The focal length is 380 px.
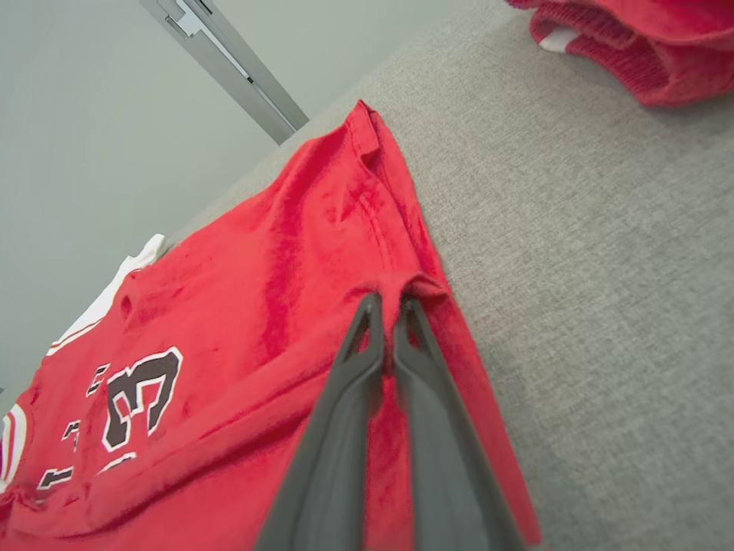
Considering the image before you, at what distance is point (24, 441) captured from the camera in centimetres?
28.3

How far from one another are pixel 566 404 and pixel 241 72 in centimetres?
67.6

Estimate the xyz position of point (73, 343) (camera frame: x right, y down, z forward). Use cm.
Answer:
(-26.4, 6.2, 33.7)

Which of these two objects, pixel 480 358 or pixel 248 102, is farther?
pixel 248 102

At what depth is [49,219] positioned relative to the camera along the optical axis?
692 mm

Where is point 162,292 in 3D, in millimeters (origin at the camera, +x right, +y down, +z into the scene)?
(-136, 12, 251)

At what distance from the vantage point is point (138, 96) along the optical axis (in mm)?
598

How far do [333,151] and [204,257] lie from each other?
11.3 cm

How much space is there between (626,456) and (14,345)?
118.2cm

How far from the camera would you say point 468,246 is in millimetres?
150

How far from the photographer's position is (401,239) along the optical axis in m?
0.16

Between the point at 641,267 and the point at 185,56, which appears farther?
the point at 185,56

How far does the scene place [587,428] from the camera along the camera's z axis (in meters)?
0.10

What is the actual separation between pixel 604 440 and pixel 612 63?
14.8 centimetres

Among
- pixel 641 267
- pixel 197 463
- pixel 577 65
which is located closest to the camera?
pixel 641 267

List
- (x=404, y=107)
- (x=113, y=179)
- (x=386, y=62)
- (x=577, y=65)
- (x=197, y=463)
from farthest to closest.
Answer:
(x=113, y=179) > (x=386, y=62) > (x=404, y=107) > (x=577, y=65) > (x=197, y=463)

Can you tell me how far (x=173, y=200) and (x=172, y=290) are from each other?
0.55m

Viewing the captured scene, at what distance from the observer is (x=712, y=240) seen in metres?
0.10

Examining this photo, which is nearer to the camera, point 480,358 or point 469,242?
point 480,358

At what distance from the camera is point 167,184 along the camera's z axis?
698mm

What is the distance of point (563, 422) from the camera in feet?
0.34

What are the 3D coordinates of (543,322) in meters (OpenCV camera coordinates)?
(0.056, 0.015, 0.119)

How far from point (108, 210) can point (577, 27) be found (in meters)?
0.79
